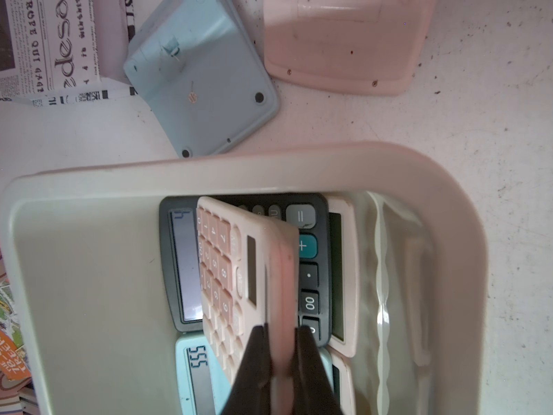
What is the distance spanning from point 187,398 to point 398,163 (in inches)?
11.12

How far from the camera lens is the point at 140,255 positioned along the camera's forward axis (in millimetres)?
197

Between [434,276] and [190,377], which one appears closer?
[434,276]

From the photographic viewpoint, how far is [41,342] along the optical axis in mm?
139

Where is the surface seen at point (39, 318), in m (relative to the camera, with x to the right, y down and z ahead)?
(-0.135, 0.059, 0.138)

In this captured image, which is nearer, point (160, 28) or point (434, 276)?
point (434, 276)

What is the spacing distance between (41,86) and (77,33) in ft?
0.24

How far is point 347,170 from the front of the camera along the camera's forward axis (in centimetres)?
6.8

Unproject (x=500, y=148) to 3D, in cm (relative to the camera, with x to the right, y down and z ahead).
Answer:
(16.9, -4.1, 16.7)

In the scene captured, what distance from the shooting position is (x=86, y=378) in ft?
0.53

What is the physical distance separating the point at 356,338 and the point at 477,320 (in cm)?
13.2

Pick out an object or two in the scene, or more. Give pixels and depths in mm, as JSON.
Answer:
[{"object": "black calculator", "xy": [309, 273], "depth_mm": 179}, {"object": "pink calculator", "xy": [249, 265], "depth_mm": 106}]

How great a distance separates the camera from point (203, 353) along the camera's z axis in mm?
226

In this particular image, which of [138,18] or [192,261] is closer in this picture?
[192,261]

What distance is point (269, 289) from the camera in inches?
3.26

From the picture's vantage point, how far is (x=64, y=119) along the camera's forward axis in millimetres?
310

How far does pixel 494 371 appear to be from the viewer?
0.19m
